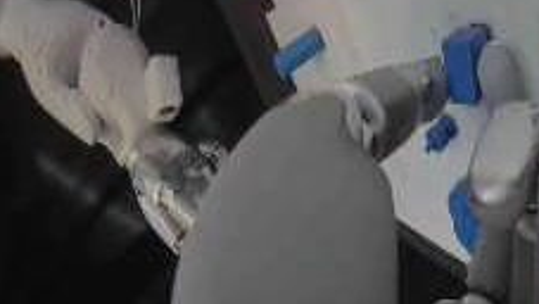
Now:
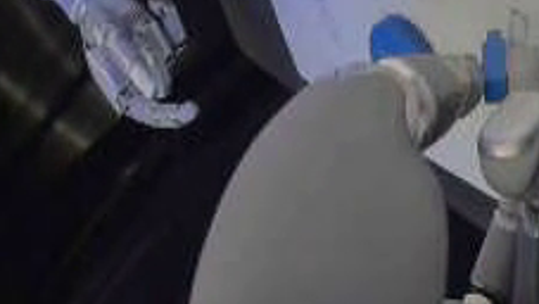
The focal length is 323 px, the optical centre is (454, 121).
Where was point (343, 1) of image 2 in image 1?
[416, 156]
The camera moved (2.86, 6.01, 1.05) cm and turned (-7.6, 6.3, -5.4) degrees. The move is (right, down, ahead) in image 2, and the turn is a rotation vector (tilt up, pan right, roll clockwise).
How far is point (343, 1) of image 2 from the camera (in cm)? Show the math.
Same point in image 1: (416, 156)
Lens distortion: too large to triangulate
Depth ≈ 23.6 cm
